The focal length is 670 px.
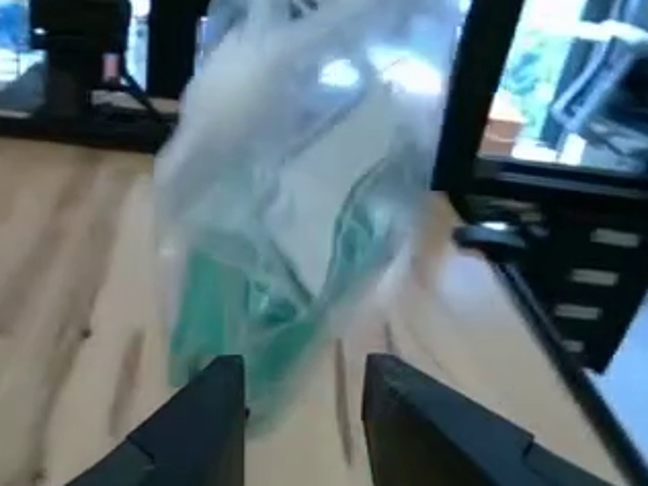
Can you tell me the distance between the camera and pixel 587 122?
255.8 cm

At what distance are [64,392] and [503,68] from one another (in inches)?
18.62

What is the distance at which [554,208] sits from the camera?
692 millimetres

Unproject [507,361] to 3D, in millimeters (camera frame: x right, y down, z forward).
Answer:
(112, 75, 431)

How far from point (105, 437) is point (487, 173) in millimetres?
491

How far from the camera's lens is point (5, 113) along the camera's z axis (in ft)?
2.001

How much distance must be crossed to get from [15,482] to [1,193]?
12.13 inches

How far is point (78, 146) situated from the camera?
62.7 cm

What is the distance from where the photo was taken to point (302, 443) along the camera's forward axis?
0.330 metres

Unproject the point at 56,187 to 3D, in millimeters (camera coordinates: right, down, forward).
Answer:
(-227, -47, 538)

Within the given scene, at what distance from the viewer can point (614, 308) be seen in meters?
0.743

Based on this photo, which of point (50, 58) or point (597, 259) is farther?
point (597, 259)

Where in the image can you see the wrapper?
(304,140)

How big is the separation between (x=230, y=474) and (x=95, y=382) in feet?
0.910

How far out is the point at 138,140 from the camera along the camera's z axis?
63.2 centimetres

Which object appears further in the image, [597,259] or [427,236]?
[597,259]

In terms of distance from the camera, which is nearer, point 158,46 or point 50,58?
point 50,58

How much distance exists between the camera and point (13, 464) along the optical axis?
0.902 feet

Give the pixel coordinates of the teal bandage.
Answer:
(261,339)
